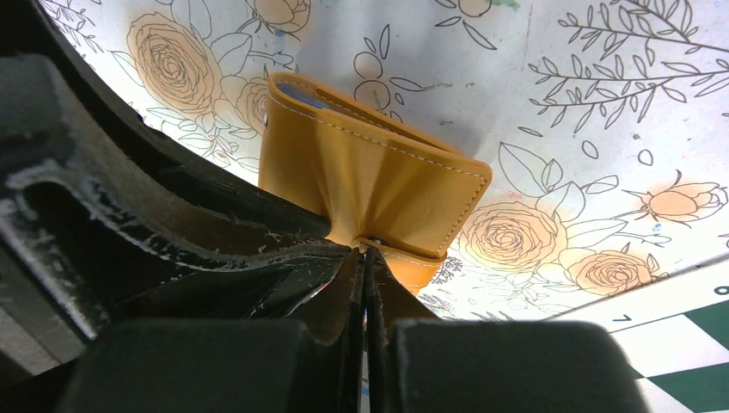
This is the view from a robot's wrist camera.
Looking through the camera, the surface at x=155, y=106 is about 15.9 cm away.
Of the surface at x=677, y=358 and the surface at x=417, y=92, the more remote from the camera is the surface at x=677, y=358.
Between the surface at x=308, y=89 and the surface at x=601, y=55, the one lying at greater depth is the surface at x=308, y=89.
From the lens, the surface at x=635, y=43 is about 9.3 cm away.
